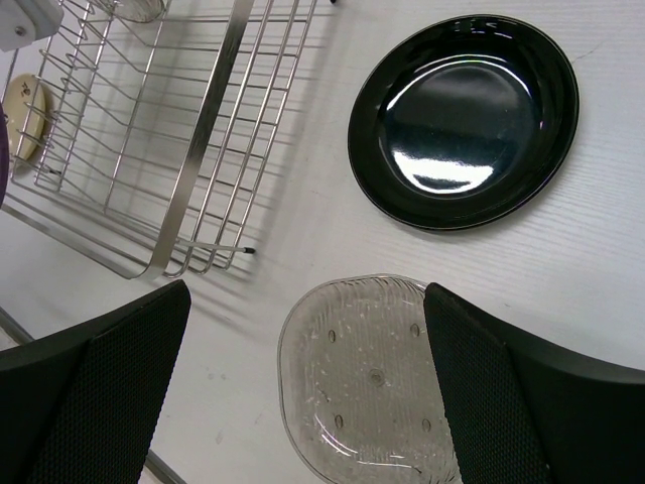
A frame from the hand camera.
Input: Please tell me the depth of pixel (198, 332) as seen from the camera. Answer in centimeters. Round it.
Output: 38 cm
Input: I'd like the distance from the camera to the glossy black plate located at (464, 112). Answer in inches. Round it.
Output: 11 in
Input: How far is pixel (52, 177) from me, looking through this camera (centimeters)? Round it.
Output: 55 cm
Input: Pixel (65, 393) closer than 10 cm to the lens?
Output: yes
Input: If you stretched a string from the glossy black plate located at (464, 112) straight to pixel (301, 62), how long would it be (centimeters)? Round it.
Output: 16 cm
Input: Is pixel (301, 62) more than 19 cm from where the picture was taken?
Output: yes
